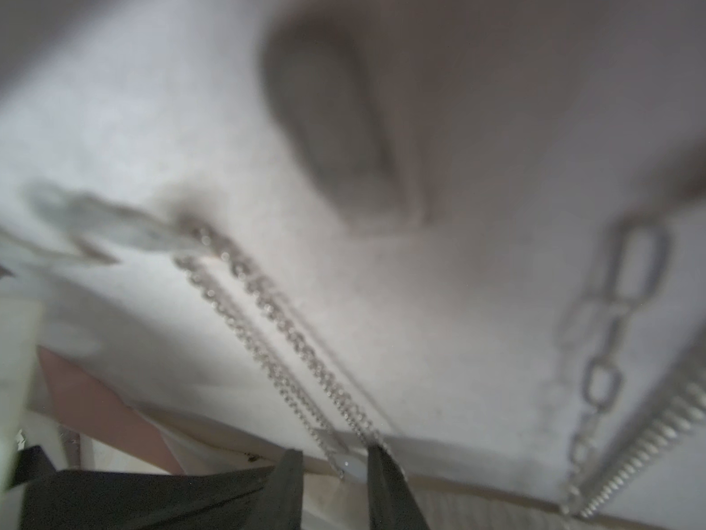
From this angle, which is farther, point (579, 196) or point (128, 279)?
point (128, 279)

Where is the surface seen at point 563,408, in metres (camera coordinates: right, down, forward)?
(0.043, 0.028, 0.064)

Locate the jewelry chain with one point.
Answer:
(271, 310)

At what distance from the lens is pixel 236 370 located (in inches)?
3.59

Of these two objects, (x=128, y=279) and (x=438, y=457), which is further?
(x=438, y=457)

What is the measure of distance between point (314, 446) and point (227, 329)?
7.6 cm

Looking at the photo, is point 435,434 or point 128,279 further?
point 435,434

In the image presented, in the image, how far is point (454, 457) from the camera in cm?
9.5

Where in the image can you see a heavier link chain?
[633,283]

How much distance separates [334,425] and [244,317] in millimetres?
56

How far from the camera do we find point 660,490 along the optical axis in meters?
0.077

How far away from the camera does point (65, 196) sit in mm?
45

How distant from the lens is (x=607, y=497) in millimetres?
88

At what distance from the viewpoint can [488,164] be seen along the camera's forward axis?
0.036m

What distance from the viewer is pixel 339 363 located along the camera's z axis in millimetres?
73

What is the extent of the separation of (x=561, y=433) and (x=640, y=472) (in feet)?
0.076

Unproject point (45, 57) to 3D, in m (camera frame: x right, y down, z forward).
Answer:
(-0.038, -0.024, 0.036)

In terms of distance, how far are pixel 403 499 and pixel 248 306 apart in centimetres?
5.6

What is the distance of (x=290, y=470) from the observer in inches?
3.02
